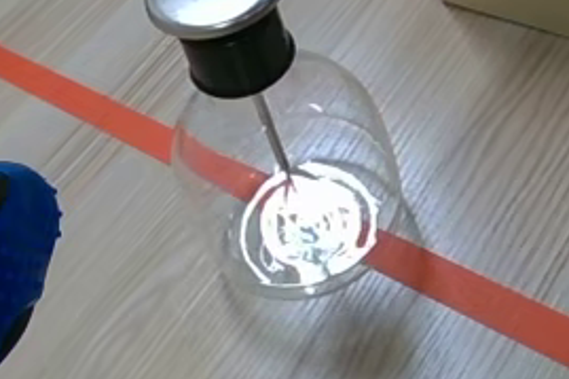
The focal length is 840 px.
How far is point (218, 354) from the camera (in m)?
0.370
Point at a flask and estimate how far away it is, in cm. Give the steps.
Location: (280, 157)
Edge pixels: (172, 155), (355, 79)
Span in the image = √((355 - 172)² + (155 - 79)²) = 198 px
True span ≈ 8.2 cm
Distance from the camera = focal length × true span / span in the image = 840 × 8.2 / 198 = 34.8 cm
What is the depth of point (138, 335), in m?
0.385
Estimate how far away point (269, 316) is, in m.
0.376
